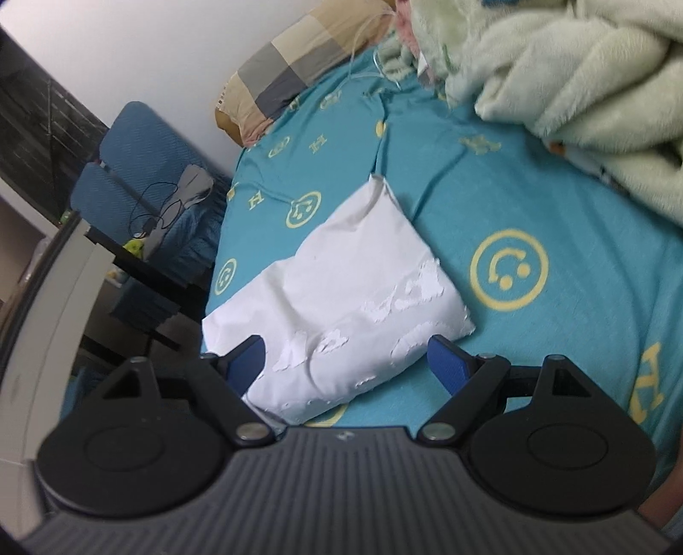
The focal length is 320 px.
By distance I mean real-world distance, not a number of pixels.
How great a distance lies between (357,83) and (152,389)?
2.734ft

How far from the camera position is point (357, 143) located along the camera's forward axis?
524mm

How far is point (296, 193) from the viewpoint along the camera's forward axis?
0.567m

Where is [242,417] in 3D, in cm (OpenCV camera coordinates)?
(-2.3, 3.3, 6.2)

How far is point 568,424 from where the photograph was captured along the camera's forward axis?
5.0 centimetres

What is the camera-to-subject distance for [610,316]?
0.572ft

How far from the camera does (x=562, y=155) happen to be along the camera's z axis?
0.868ft

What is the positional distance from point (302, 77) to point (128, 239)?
1120mm

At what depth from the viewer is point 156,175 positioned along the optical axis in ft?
4.107

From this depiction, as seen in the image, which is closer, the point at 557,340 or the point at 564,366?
the point at 564,366

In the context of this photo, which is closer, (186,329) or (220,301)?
(220,301)

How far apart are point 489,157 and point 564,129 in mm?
158

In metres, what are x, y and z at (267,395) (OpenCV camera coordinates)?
(-0.066, 0.107, 0.242)

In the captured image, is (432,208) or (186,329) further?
(186,329)

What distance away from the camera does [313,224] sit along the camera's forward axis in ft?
1.536

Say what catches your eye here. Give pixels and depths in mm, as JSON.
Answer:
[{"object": "blue chair", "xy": [141, 170], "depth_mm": 1222}, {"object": "dark table", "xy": [141, 273], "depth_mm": 850}, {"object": "pale green fleece blanket", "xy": [576, 86], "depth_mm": 156}, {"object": "checked pillow", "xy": [295, 64], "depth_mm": 885}]

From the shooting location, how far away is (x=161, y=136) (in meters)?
1.173

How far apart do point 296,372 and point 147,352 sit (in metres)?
1.967
